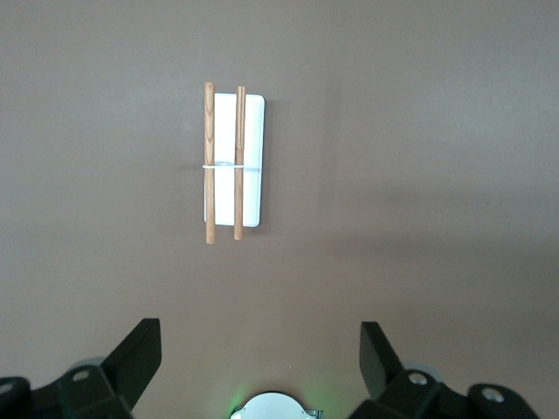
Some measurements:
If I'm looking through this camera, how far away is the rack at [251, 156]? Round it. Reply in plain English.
Roughly 62 centimeters from the viewpoint.
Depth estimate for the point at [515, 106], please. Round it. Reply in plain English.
Around 60 centimeters.
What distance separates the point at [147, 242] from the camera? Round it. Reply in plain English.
Approximately 67 centimeters.
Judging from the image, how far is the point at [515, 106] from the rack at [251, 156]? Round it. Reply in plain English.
They're about 48 centimeters apart.
